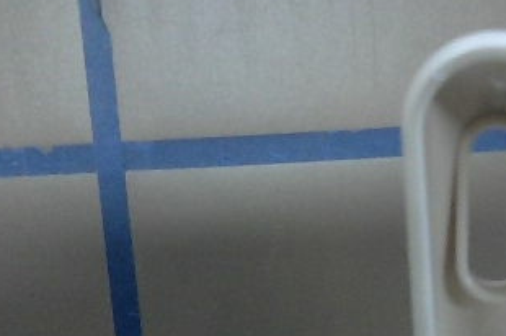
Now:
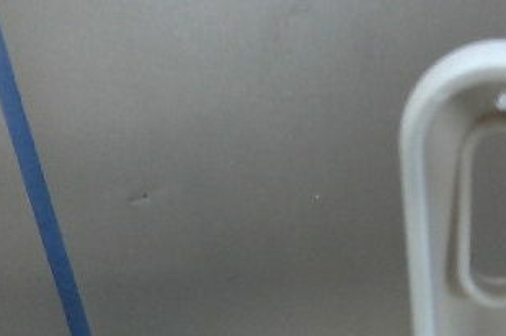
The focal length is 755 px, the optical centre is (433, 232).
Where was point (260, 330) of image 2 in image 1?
out of view
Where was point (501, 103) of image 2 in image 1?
moved
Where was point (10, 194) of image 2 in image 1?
out of view
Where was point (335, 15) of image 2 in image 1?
out of view
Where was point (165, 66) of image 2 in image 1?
out of view
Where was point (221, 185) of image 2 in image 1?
out of view
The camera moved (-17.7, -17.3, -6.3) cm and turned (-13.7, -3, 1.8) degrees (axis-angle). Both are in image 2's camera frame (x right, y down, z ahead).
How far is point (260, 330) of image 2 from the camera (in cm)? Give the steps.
In image 1: out of view, so can't triangulate
Depth by eye: about 32.9 cm
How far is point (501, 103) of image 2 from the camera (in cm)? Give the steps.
In image 1: it moved, so can't triangulate
Depth by eye: about 12.5 cm
